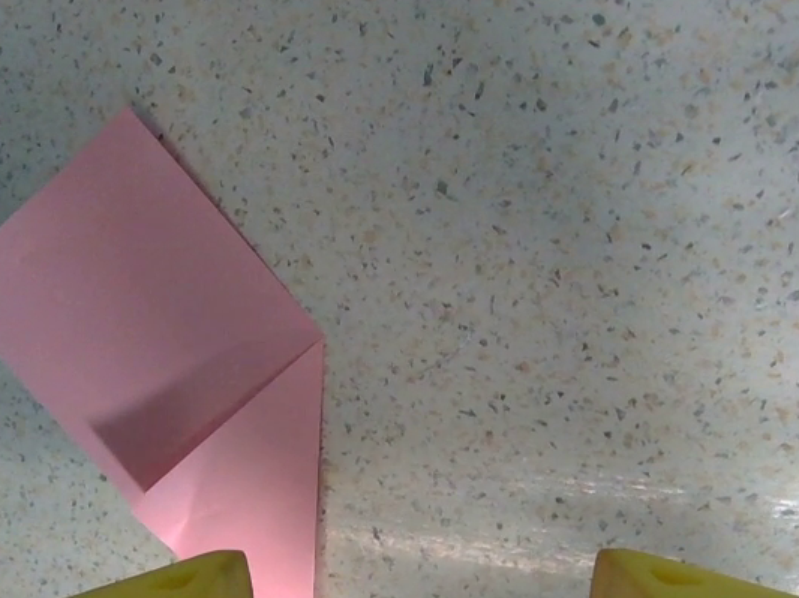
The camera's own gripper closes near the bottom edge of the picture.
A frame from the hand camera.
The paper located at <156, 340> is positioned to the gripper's left.
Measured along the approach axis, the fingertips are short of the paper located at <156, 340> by 13.1 cm.
